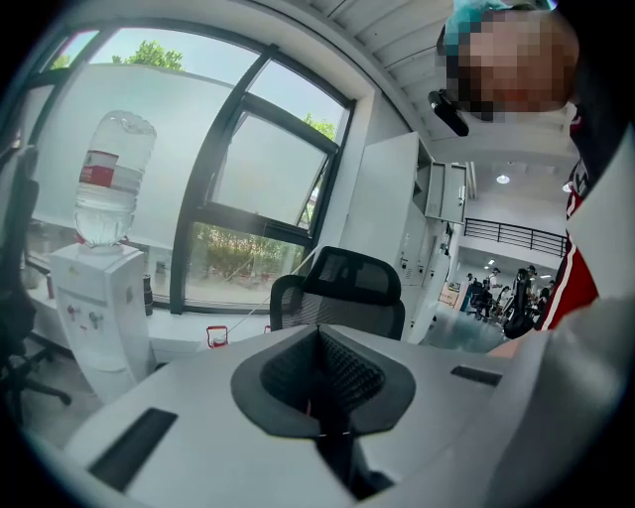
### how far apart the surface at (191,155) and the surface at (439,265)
approx. 90.6 inches

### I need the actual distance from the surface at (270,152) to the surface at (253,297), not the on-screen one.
approx. 48.2 inches

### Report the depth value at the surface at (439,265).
approx. 51.6 inches

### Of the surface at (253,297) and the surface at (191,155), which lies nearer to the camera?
the surface at (191,155)

